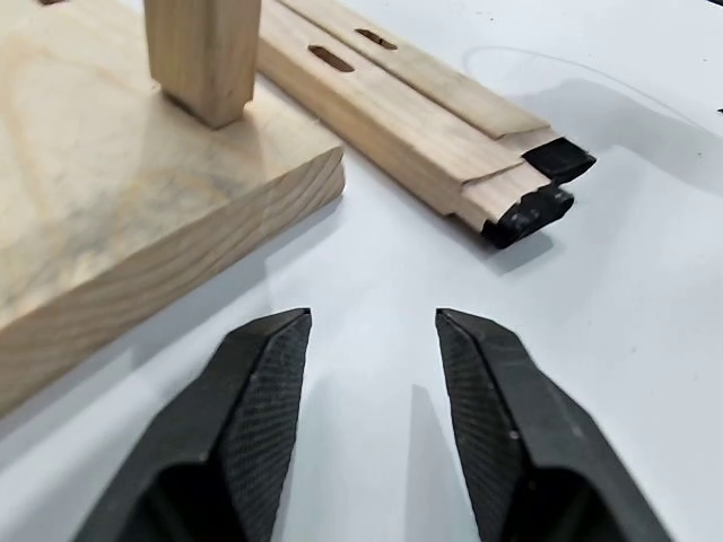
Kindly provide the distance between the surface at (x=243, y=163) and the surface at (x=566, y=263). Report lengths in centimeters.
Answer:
13.7cm.
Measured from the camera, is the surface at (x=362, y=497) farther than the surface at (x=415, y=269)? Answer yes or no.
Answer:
No.
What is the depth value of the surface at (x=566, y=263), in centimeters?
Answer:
14.8cm.
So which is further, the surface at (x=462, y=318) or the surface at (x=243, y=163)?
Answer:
The surface at (x=243, y=163).
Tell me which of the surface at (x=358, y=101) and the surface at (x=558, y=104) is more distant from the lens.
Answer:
The surface at (x=558, y=104).
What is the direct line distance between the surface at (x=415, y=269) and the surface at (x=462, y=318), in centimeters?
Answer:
5.7cm.
